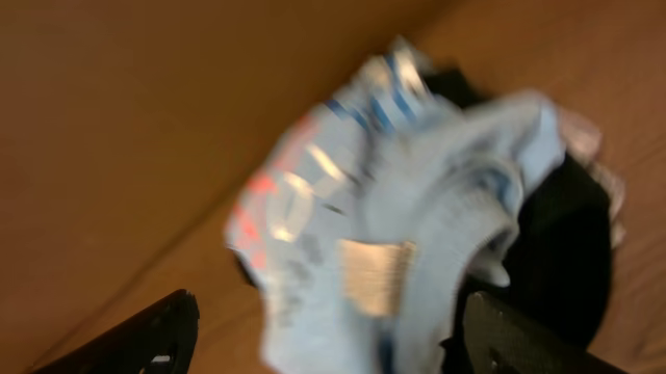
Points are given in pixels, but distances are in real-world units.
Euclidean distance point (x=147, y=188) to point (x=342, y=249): 0.305 meters
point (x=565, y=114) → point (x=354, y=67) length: 0.239 meters
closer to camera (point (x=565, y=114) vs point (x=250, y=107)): point (x=565, y=114)
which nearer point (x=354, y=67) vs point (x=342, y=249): point (x=342, y=249)
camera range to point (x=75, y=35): 0.247 meters
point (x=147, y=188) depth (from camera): 0.408 meters
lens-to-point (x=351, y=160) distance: 0.228 meters
